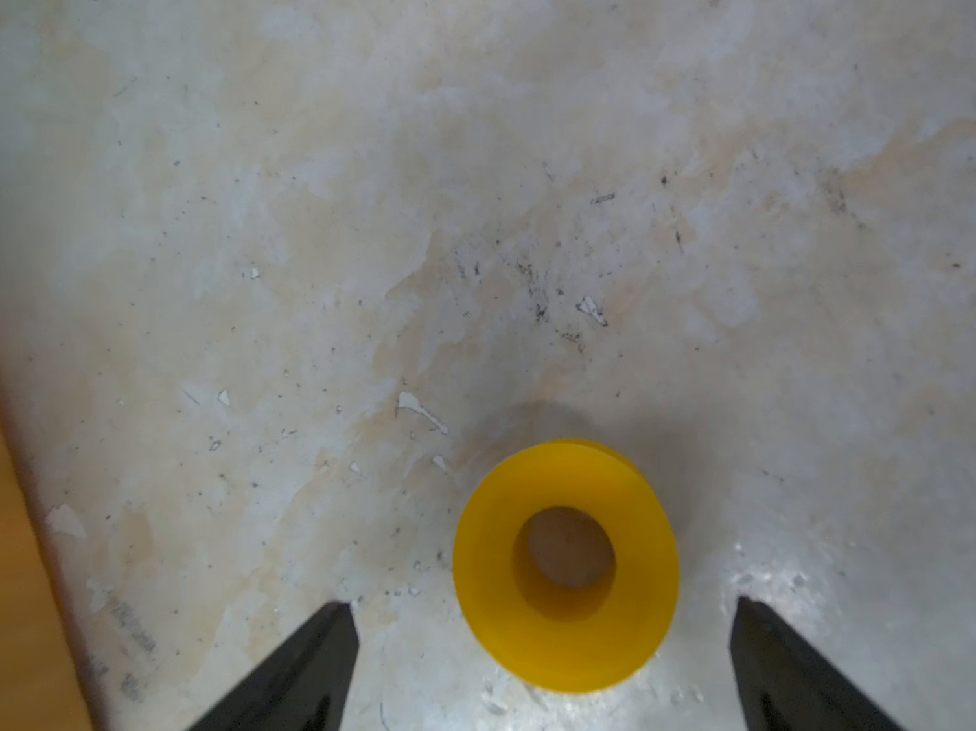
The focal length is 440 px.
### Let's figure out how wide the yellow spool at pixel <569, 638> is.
about 5.7 cm

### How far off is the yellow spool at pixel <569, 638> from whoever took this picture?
about 10.9 cm

